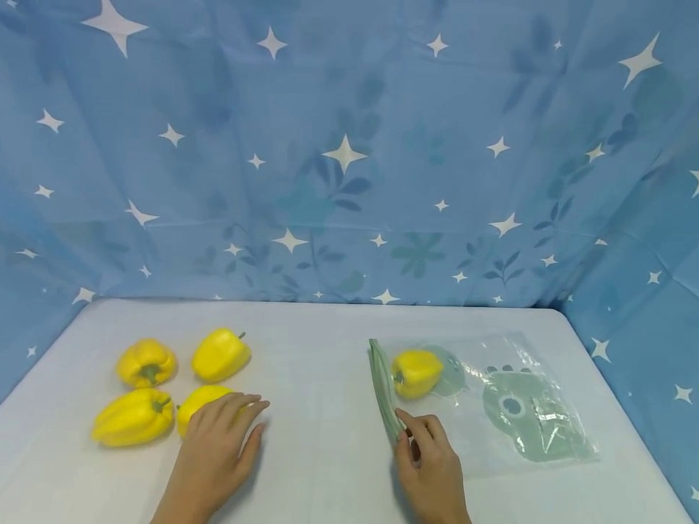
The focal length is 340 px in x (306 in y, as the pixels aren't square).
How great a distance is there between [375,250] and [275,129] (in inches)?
10.91

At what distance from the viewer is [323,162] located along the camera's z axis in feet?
1.65

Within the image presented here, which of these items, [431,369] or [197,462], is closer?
[197,462]

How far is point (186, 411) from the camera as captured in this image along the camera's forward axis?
48.4 cm

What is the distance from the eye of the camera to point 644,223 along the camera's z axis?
561mm

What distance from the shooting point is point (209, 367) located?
1.885 feet

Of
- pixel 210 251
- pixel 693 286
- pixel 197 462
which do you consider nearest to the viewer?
pixel 197 462

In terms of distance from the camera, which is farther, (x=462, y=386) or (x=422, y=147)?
(x=462, y=386)

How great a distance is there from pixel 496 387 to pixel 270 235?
49.7 cm

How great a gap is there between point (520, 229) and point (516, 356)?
0.877ft

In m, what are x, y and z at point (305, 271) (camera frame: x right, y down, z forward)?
(-0.085, 0.020, 0.686)

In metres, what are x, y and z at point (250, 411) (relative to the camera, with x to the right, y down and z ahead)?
(-0.131, 0.221, 0.468)

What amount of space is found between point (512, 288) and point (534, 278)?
0.163 feet

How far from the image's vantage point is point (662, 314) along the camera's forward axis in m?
0.50

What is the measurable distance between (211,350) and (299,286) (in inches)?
8.40

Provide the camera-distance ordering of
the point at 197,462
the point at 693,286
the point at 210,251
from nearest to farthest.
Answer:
1. the point at 197,462
2. the point at 693,286
3. the point at 210,251

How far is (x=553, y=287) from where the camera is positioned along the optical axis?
71.0cm

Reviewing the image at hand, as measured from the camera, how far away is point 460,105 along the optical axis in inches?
17.02

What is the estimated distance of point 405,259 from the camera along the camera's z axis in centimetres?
63.8

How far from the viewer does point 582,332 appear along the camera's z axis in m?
0.67

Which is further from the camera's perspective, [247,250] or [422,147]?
[247,250]

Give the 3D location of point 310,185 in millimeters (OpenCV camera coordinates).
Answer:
(-60, -131, 535)

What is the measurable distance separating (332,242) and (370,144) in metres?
0.21
